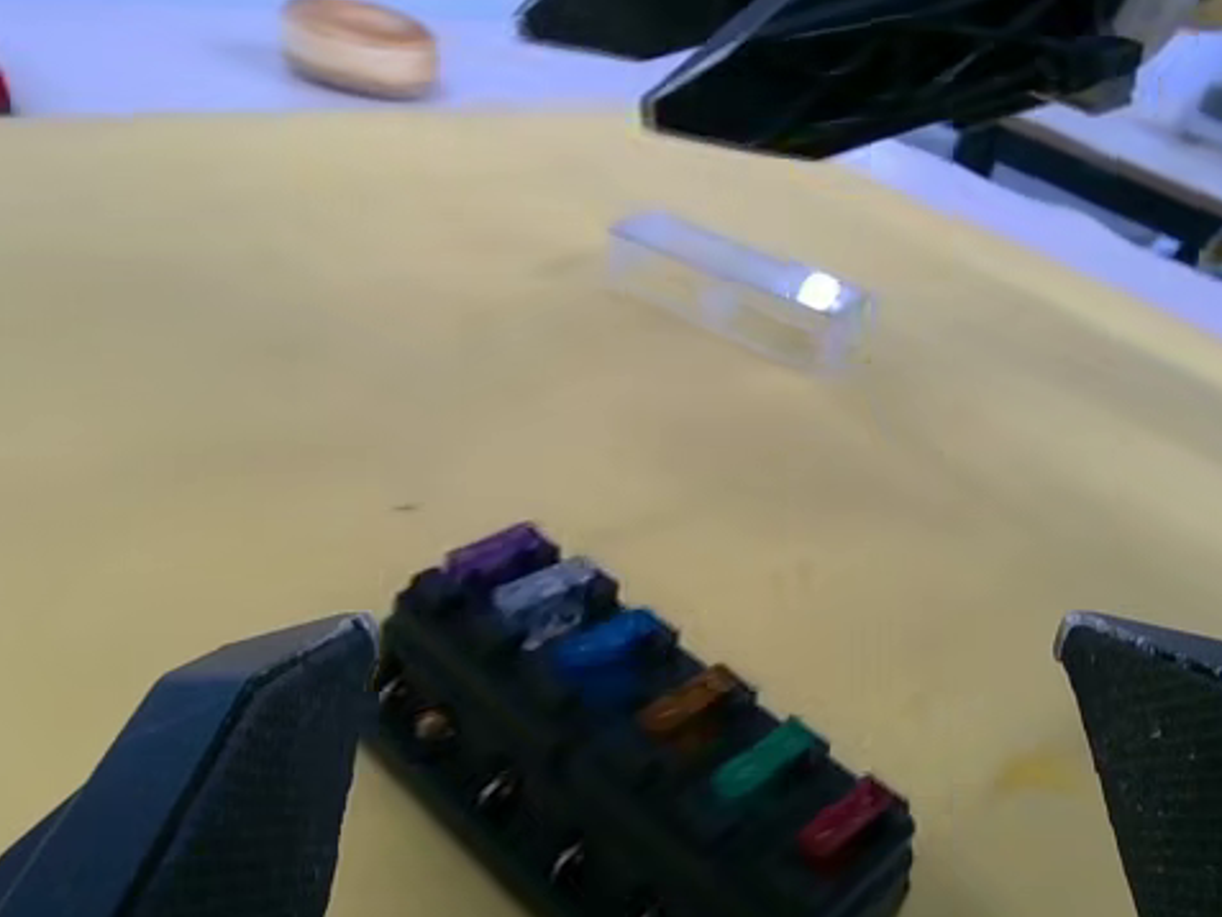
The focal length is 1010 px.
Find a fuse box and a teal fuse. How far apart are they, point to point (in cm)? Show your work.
Fuse box: pixel (685, 831), depth ≈ 15.1 cm
Teal fuse: pixel (787, 741), depth ≈ 16.7 cm
Gap in the image plane ≈ 2.1 cm
Depth gap = 16.7 - 15.1 = 1.6 cm
Total distance = √(gap in the image plane² + depth gap²) = √(2.1² + 1.6²) = 2.6 cm
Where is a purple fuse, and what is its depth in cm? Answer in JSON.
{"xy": [513, 554], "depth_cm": 20.0}
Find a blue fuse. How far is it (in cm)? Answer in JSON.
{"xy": [541, 605], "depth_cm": 18.8}
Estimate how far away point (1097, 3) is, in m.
0.161
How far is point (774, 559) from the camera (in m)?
0.266
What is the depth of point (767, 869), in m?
0.148
